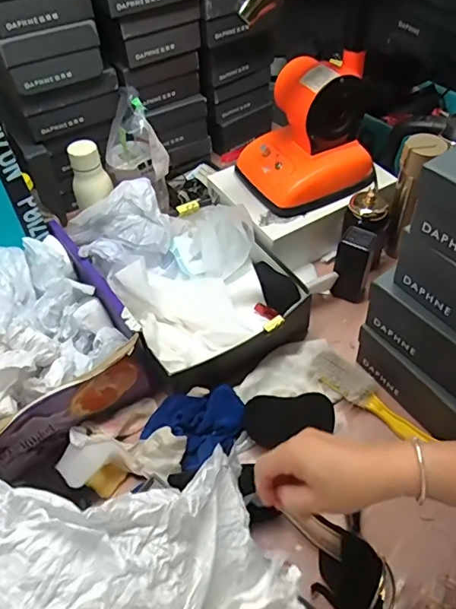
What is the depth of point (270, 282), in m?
0.739
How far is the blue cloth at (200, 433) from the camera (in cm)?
69.5
